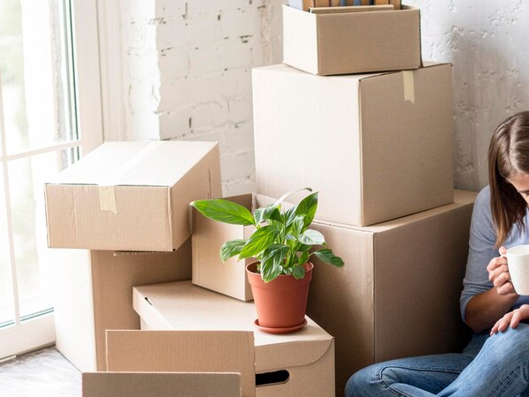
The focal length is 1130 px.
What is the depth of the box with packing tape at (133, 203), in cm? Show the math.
Edges: (43, 194), (221, 194)
Actual size: about 40.8 cm
Size in pixels = 221 - 43 = 178 px
Depth = focal length * actual size / size in pixels = 1130 * 40.8 / 178 = 259.0 cm
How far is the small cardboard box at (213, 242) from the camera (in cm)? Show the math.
Edges: (239, 194), (237, 300)
Actual size: about 25.2 cm
Size in pixels = sqrt((239 - 237)^2 + (300 - 194)^2) = 106 px
Depth = focal length * actual size / size in pixels = 1130 * 25.2 / 106 = 268.6 cm
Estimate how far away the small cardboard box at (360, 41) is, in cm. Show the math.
Edges: (282, 41), (421, 41)
Actual size: about 33.4 cm
Size in pixels = 421 - 282 = 139 px
Depth = focal length * actual size / size in pixels = 1130 * 33.4 / 139 = 271.5 cm
